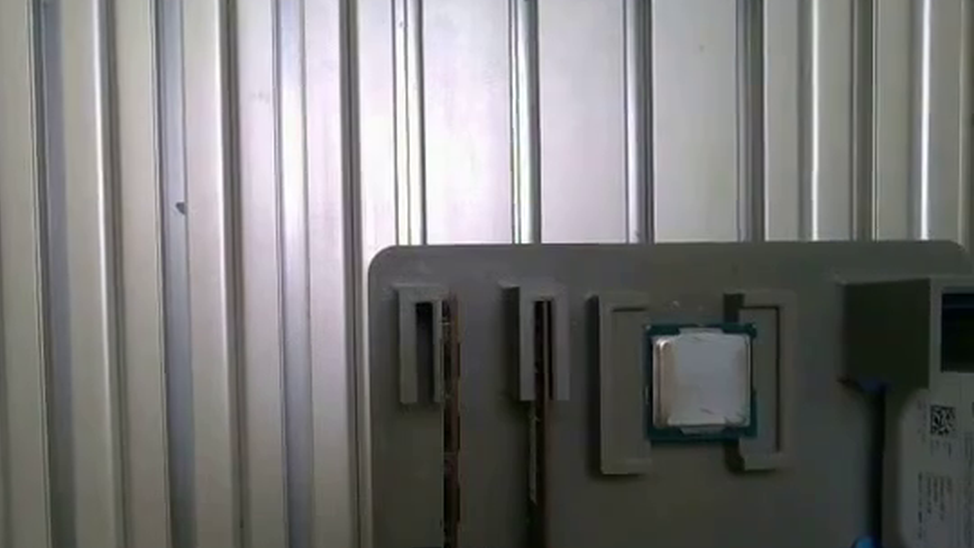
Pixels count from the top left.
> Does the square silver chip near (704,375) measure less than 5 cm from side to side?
yes
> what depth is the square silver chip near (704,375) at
Somewhere near 0.224 m.
